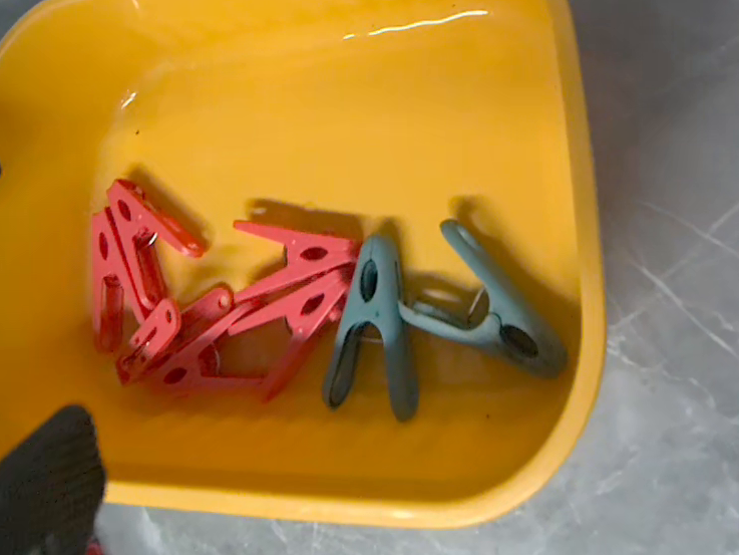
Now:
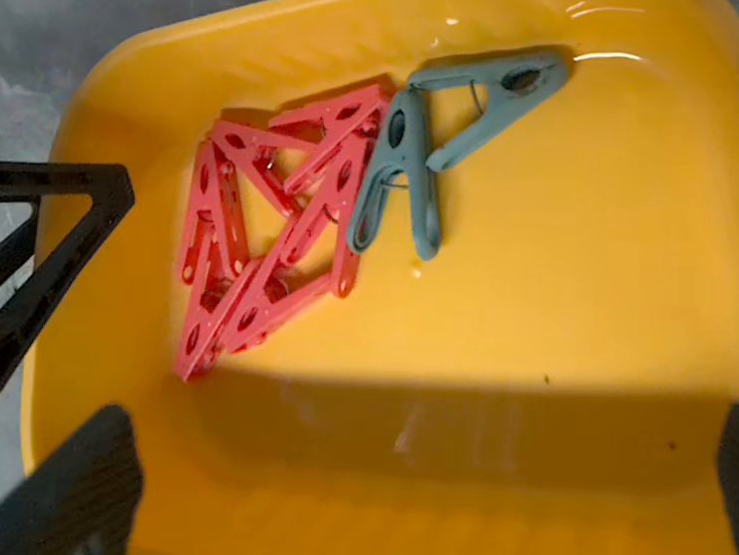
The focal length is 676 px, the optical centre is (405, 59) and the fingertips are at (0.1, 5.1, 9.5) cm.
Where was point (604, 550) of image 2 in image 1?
[457, 434]
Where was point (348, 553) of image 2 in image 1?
[249, 445]
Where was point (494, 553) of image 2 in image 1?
[364, 442]
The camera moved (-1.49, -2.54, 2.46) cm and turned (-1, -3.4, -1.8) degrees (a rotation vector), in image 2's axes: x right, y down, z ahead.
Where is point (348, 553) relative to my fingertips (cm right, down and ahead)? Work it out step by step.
Match in image 1: (249, 445)
Lens distortion: small
With the camera's turn undone = (249, 445) rotated by (1, 3.4, 1.8) degrees = (280, 421)
Parallax in y = 421 - 553 = -132 px
Pixels from centre = 421 - 59 = 362 px
Depth = (focal length · move down - pixels from centre · move ahead) / parallax = (676 · (-2.54) - 362 · 2.46) / (-132) = (-1717.04 - 890.52) / (-132) = -2607.56 / (-132) = 19.8 cm
Right of the camera ≈ -1.7 cm
Down from the camera ≈ 13.6 cm
Offset = (right, down, depth) - fingertips = (-1.7, 13.6, 19.8) - (0.1, 5.1, 9.5) = (-1.8, 8.5, 10.3) cm
Would closing now pinch that exact spot? no
